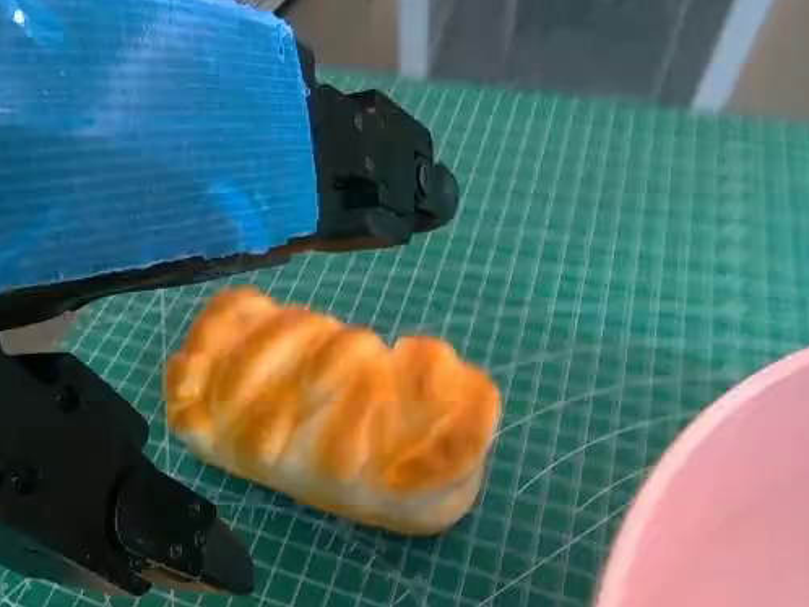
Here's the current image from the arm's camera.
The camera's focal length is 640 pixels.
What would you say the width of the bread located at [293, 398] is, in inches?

That'd be about 2.3 in.

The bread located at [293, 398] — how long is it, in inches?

Best guess, 4.3 in.

